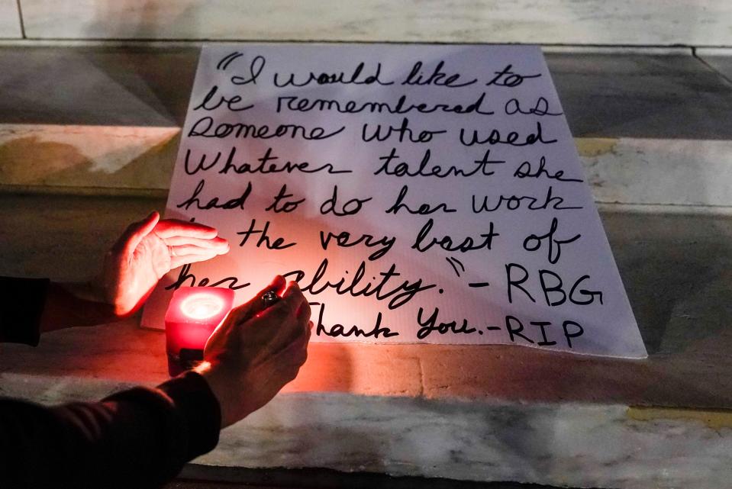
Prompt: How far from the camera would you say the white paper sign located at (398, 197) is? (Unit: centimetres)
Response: Roughly 125.8 centimetres from the viewpoint.

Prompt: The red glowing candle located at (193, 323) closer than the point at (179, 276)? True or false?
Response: True

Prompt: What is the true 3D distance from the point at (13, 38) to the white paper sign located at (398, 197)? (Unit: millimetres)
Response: Somewhere around 760 millimetres.

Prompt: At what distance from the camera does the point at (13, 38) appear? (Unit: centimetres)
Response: Maybe 159.5 centimetres.

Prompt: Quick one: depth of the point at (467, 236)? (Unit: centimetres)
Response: Roughly 121.4 centimetres from the viewpoint.

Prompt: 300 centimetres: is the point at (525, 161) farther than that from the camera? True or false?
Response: False

